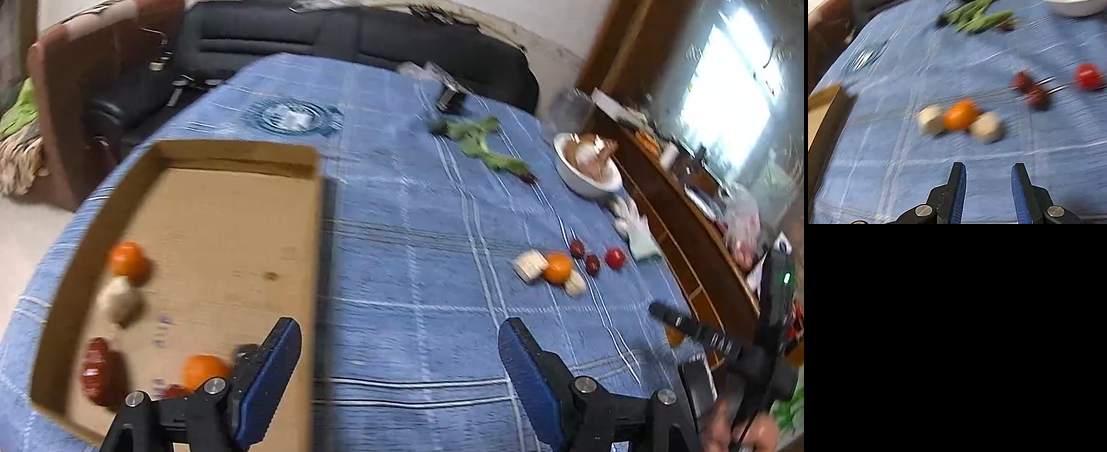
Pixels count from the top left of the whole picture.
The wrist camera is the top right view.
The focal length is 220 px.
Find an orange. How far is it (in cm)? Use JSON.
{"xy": [960, 115], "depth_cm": 22.5}
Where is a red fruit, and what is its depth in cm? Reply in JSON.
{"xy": [1088, 76], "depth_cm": 21.3}
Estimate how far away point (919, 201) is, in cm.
20.0
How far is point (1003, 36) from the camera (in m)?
0.343
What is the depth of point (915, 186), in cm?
21.2
